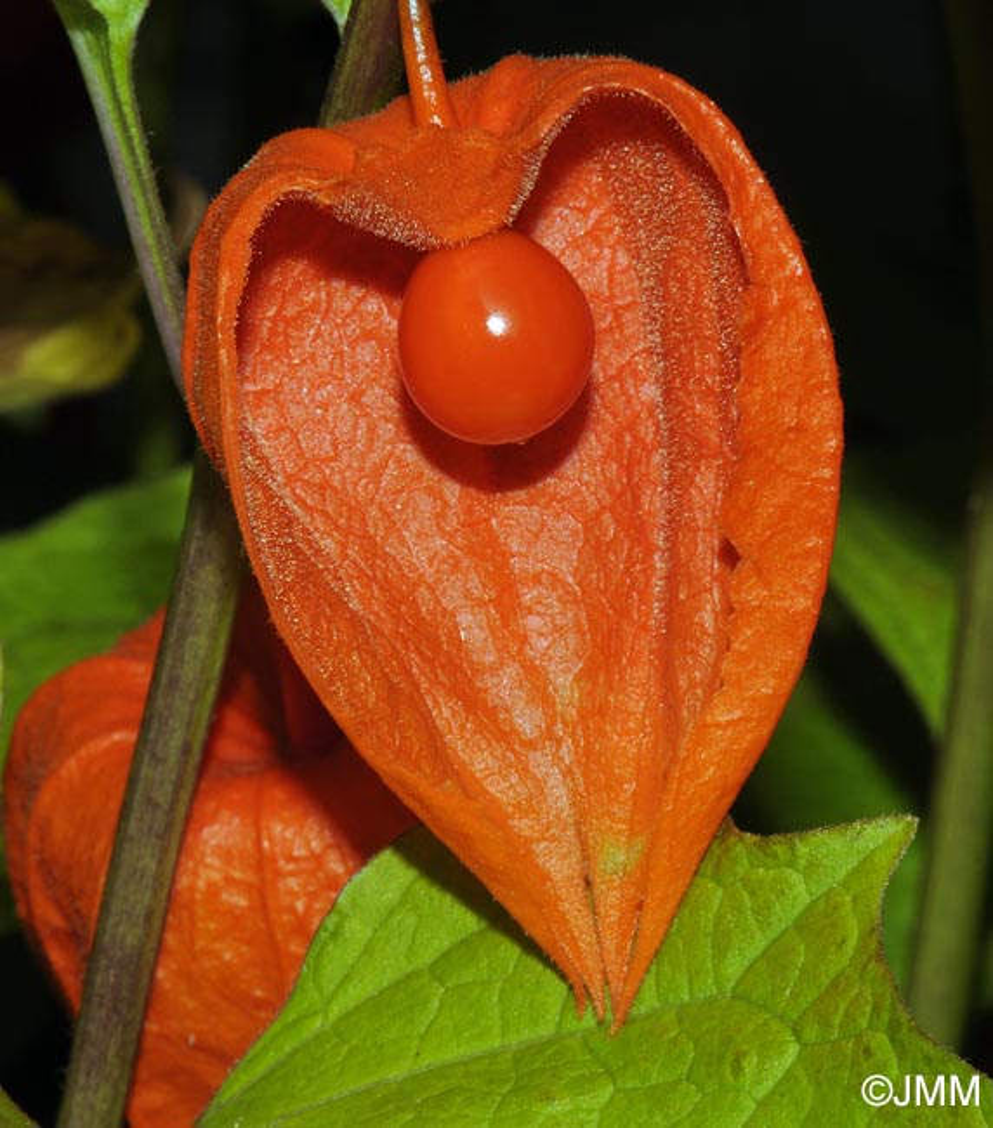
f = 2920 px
Input: Roughly how far is the plant stalk at <153, 806> from the orange papery husk at <552, 544> in the actual scene in meters? Roughly is fine. Digits only.
Output: 0.03
Input: Along its longest axis, how long is the orange papery husk at <552, 544> in meters? Roughly is fine. Digits only.
Output: 0.06
Input: What distance separates the orange papery husk at <552, 544> from the camera in meters? Roughly is fine. Digits only.
Output: 0.19
Input: Measure the width of the orange papery husk at <552, 544> from the image. Measure in meters. Roughly is fine. Digits only.
Output: 0.04
Input: Checking: how far is the plant stalk at <153, 806> from my camera right now in meters? Roughly is fine. Digits only.
Output: 0.19
